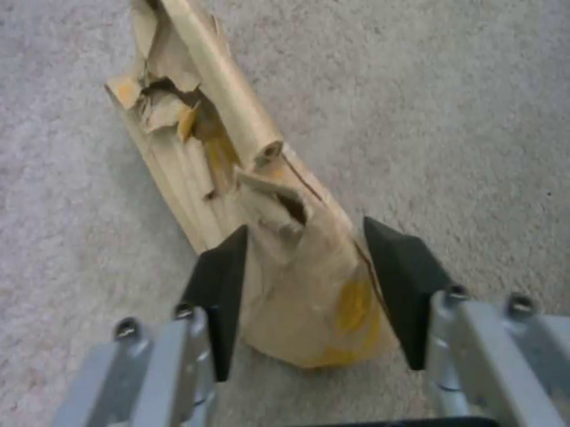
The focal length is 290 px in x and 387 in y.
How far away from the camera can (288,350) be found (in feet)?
0.461

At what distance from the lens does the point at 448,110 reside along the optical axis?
0.206 m

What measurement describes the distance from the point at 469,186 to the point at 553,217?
5.4 cm

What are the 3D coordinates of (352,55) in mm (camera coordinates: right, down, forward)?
(50, -86, 216)

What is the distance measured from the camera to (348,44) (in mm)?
219

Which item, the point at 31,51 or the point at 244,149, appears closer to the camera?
the point at 244,149

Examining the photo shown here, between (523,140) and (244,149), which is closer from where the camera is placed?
(244,149)

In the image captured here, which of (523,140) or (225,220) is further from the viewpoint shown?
(523,140)

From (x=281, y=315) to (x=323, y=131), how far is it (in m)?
0.100

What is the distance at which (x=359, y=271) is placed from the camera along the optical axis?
4.70 inches

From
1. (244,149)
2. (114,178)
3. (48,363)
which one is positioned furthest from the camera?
(114,178)

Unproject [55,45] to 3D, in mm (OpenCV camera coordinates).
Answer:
(-161, -87, 202)

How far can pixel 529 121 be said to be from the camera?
0.208m

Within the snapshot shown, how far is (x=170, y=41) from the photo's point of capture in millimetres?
145

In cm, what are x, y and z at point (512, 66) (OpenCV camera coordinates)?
(17.6, -8.4, 22.4)

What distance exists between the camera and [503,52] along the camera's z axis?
228 mm

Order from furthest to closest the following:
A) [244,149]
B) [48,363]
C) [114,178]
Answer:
[114,178]
[48,363]
[244,149]

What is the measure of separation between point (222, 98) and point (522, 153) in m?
0.203

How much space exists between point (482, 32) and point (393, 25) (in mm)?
73

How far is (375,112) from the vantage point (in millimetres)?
201

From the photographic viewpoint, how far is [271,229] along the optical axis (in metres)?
0.115

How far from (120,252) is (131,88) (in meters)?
0.068

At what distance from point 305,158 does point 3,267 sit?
0.173m
